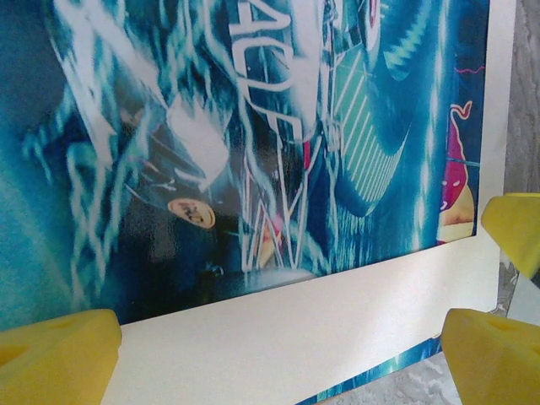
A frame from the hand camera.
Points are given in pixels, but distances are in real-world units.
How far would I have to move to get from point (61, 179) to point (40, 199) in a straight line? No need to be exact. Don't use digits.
Seven millimetres

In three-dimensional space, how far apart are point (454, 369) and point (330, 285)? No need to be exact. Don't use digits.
Fifty-five millimetres

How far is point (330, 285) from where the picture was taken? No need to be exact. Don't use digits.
One hundred thirty-four millimetres

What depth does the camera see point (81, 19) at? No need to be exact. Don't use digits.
Eighty-three millimetres

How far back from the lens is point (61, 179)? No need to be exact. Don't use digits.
Eighty-four millimetres

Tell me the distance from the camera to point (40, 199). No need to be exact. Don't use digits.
Eighty-three millimetres

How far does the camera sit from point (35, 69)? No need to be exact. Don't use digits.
Seventy-nine millimetres

